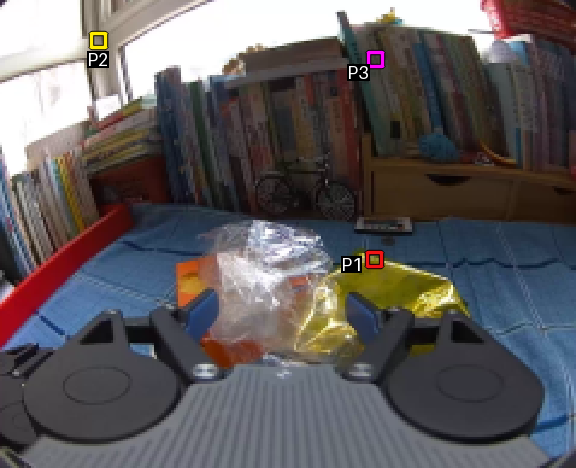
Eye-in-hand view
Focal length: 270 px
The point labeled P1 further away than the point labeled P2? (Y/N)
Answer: N.
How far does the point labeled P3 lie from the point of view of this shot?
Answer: 333 millimeters.
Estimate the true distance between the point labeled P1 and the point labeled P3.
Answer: 310 millimeters.
